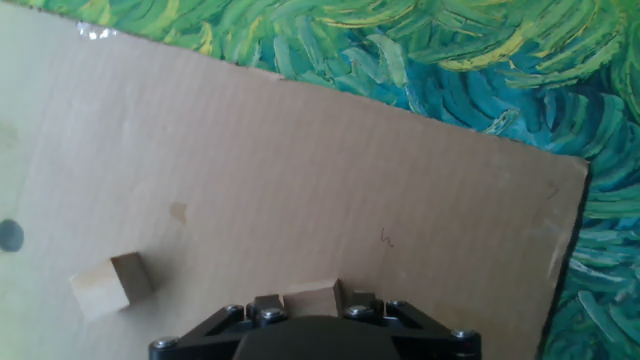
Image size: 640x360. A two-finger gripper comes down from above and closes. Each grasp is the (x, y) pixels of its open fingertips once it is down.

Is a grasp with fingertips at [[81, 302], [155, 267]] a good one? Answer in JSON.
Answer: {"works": true}

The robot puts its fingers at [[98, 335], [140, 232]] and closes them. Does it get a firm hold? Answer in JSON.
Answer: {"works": true}

